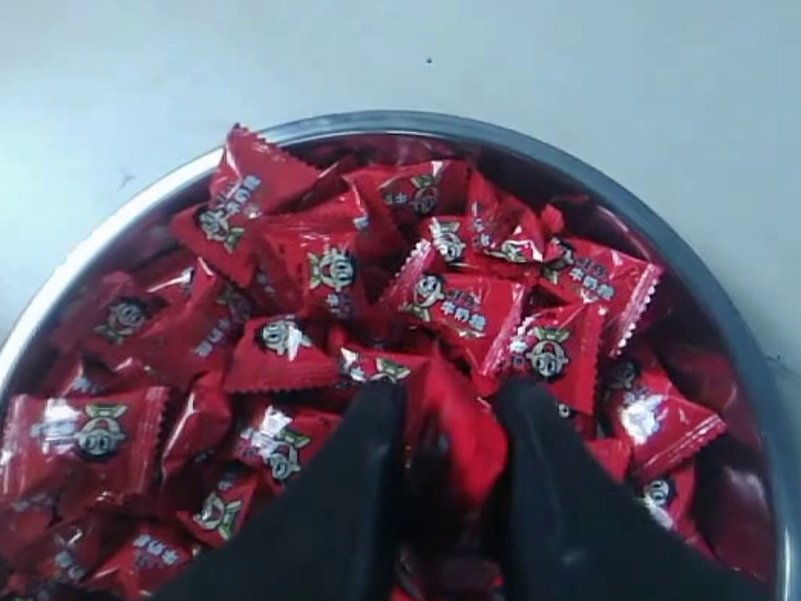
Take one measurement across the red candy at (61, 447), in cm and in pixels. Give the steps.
True size ≈ 4.2 cm
Endpoints: (2, 452), (156, 441)
Apparent size = √((156 − 2)² + (452 − 441)²) = 154 px
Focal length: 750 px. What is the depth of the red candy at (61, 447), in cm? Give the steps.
Depth = focal length × true size ÷ apparent size = 750 × 4.2 ÷ 154 = 20.5 cm
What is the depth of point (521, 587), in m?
0.087
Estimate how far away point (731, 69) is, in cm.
27.8
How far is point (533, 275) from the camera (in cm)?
22.9
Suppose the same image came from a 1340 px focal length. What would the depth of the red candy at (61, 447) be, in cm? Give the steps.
Depth = focal length × true size ÷ apparent size = 1340 × 4.2 ÷ 154 = 36.5 cm
